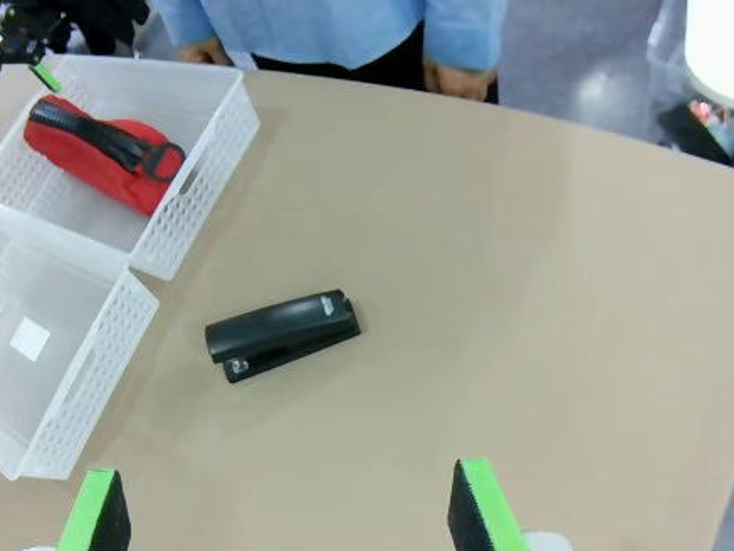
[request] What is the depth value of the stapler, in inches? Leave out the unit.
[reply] 18.2
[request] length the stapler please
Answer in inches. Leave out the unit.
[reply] 4.5
